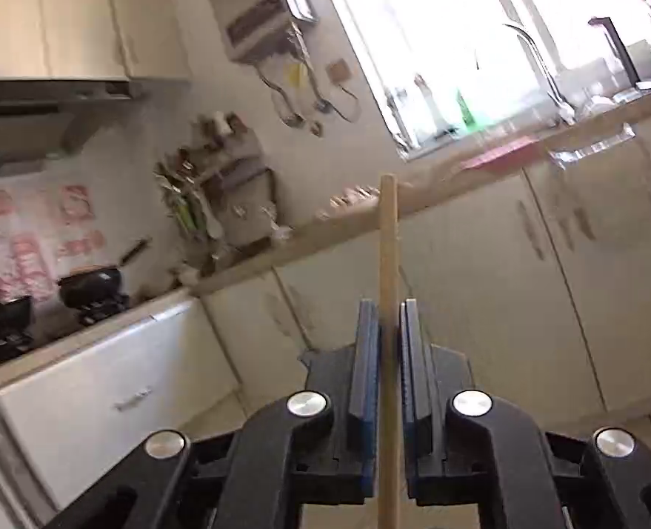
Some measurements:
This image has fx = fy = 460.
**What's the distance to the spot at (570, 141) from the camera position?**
approx. 0.82 m

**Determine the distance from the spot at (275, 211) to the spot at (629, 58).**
approx. 1.37 m

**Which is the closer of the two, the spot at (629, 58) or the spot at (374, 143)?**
the spot at (629, 58)

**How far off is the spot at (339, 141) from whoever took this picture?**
approx. 1.67 m

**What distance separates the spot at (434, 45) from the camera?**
approx. 1.45 m

